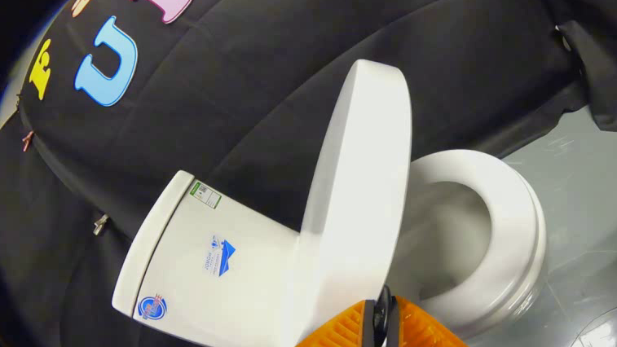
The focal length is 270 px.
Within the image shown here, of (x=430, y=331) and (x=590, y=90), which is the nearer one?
(x=430, y=331)

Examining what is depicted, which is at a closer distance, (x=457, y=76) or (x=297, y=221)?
(x=457, y=76)

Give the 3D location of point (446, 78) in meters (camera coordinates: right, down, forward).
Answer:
(0.350, -0.306, 0.610)

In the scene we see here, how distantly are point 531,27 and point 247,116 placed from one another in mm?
874

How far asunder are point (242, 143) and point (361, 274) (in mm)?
702

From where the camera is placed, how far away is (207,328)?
1.130 ft

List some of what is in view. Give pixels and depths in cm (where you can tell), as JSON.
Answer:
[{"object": "bowl", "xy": [449, 234]}, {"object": "seat ring", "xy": [502, 217]}, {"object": "tank", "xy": [217, 266], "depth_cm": 43.9}, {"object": "grey floor", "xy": [608, 201], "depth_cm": 33.0}]

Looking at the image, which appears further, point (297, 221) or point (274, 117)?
point (297, 221)

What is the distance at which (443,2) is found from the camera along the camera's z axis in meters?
0.476

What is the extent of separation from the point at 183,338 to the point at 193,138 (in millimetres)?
624

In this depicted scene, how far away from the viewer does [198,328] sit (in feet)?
1.102

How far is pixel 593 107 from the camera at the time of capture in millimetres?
443

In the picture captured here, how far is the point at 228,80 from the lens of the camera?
2.154 feet

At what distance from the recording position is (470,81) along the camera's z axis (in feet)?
1.974

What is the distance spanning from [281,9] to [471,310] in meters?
0.753

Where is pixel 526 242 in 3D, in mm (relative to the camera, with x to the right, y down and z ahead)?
(219, 79, 197)

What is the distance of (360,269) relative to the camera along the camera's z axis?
0.421 ft

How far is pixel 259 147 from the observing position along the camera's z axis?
77.8 centimetres
